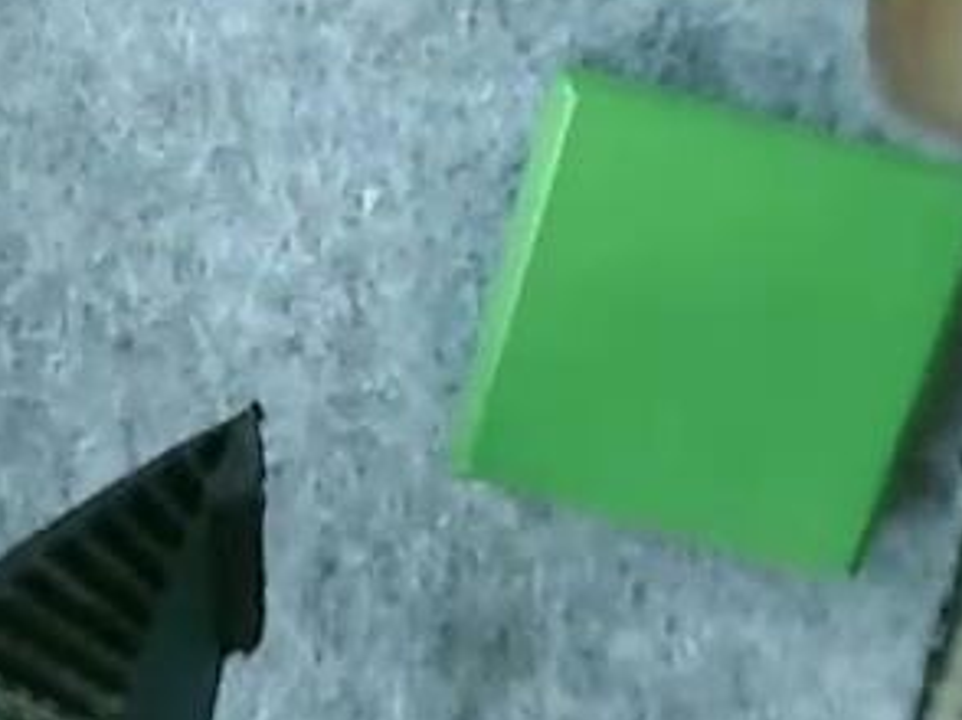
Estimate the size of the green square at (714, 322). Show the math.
Physical size ≈ 3.4 cm
Edge pixels: (506, 264), (925, 382)
Size in the image = √((925 - 506)² + (382 - 264)²) = 435 px
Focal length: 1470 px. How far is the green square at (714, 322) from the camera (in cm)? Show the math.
Depth = focal length × physical size / size in the image = 1470 × 3.4 / 435 = 11.5 cm
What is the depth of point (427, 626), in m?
0.140
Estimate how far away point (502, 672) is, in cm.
14.0
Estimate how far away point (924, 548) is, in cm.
13.1
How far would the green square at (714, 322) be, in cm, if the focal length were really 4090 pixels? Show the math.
Depth = focal length × physical size / size in the image = 4090 × 3.4 / 435 = 32.0 cm
